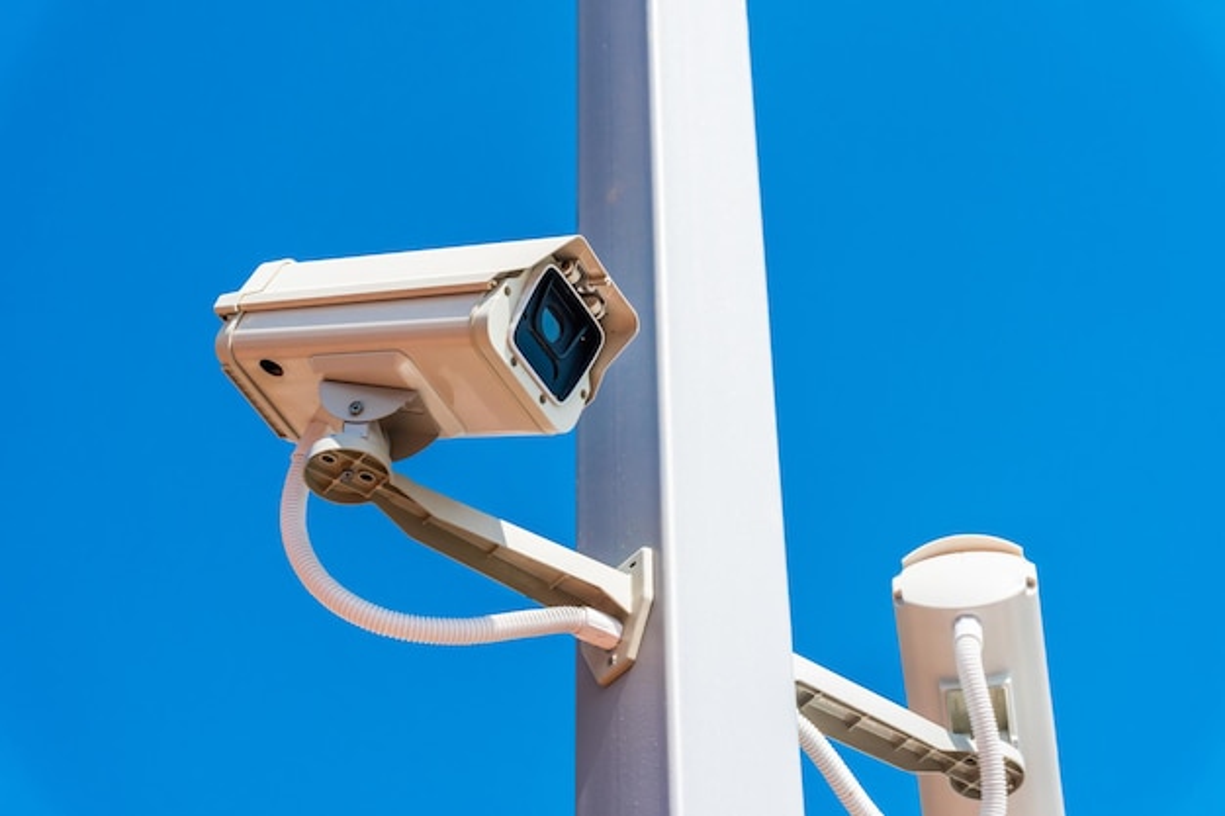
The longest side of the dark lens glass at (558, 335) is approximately 0.3 feet.
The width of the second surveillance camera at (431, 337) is 0.5 feet.
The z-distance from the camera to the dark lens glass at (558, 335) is 6.1 feet.
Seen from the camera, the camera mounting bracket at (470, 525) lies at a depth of 6.1 feet.
